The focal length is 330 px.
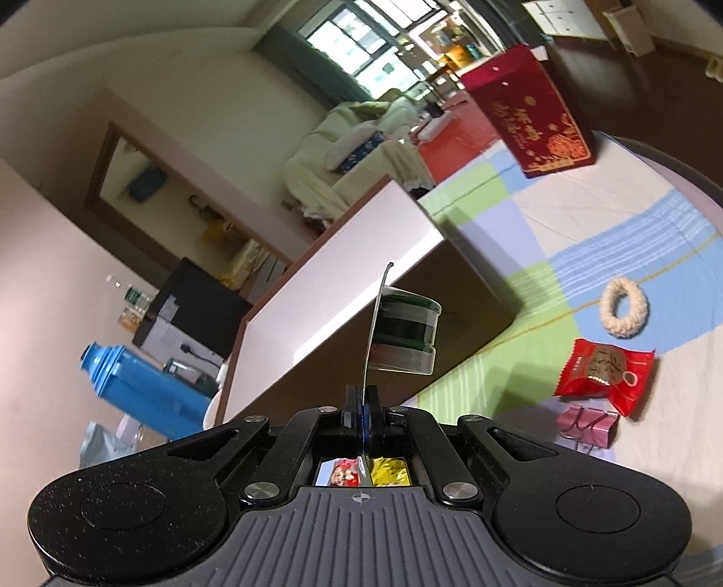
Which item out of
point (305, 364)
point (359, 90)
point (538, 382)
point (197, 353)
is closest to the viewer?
point (538, 382)

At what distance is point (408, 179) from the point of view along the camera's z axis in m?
1.992

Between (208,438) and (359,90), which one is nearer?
(208,438)

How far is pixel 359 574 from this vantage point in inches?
1.48

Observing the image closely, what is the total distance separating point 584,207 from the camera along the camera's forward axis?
29.6 cm

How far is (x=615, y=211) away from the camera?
0.849ft

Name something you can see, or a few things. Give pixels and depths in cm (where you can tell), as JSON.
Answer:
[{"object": "red gift box", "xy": [528, 113], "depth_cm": 30.7}, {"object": "white braided ring", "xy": [625, 307]}, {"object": "blue flask", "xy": [135, 388], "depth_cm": 52.4}, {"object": "pink binder clip", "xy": [587, 425], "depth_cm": 17.7}, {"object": "blister pack", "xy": [406, 329], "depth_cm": 12.5}, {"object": "red candy packet", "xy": [606, 375], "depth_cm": 17.8}]

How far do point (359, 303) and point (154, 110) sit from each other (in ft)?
7.530

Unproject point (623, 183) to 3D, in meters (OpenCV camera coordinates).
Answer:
(0.284, -0.140, 0.262)

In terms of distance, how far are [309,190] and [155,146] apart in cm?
115.1

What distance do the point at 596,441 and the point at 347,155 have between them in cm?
230.8

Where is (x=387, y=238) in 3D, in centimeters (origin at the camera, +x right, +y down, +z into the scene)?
(4.1, -11.0, 49.3)

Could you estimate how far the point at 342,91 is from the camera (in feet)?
12.744

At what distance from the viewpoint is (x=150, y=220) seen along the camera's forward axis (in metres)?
3.935

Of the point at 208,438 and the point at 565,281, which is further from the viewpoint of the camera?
the point at 565,281

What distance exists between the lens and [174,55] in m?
2.082

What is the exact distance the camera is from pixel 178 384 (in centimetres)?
61.9

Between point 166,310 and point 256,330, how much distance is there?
652 mm
